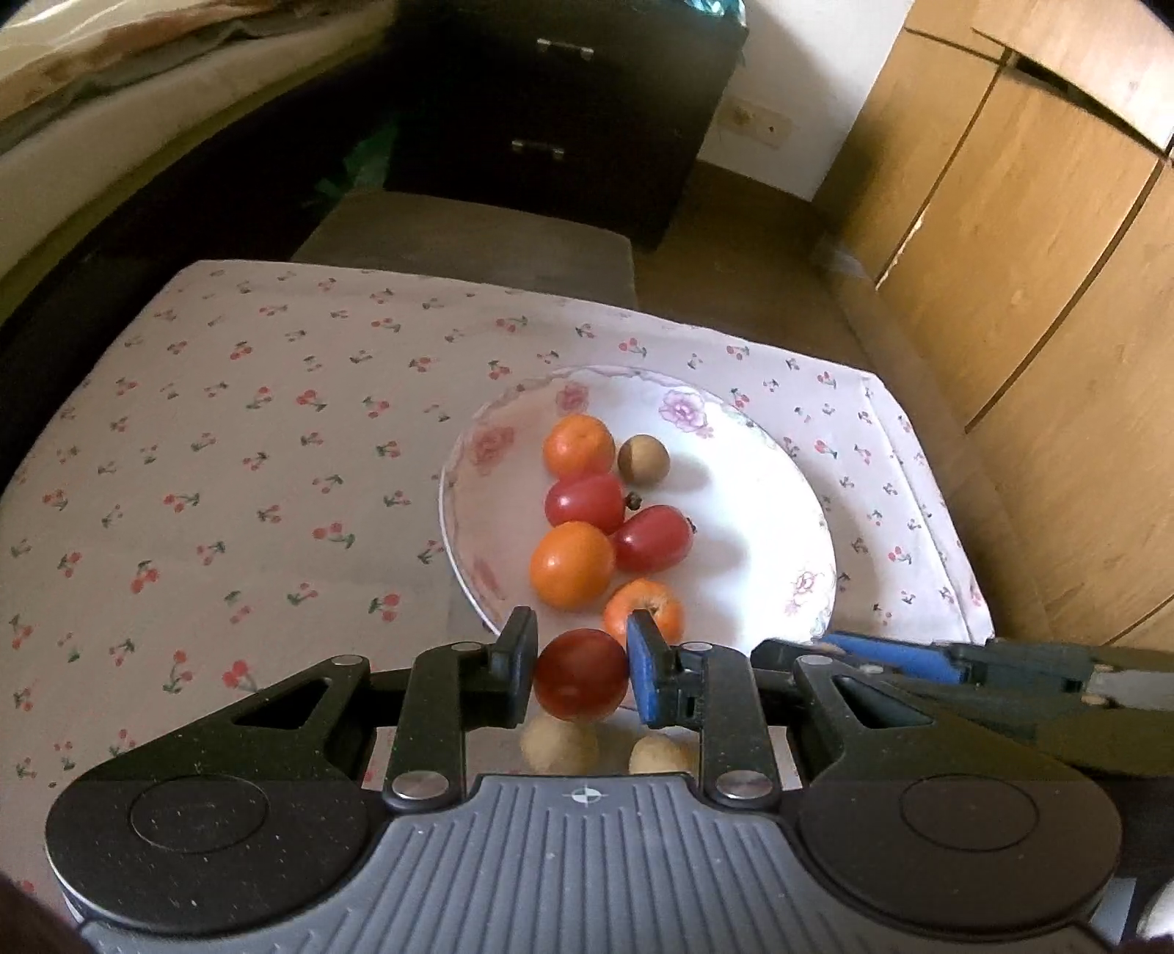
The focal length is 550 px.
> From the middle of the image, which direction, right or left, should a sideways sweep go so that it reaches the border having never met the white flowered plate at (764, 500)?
left
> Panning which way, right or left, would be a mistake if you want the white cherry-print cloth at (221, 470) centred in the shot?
right
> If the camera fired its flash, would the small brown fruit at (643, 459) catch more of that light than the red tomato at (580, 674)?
no
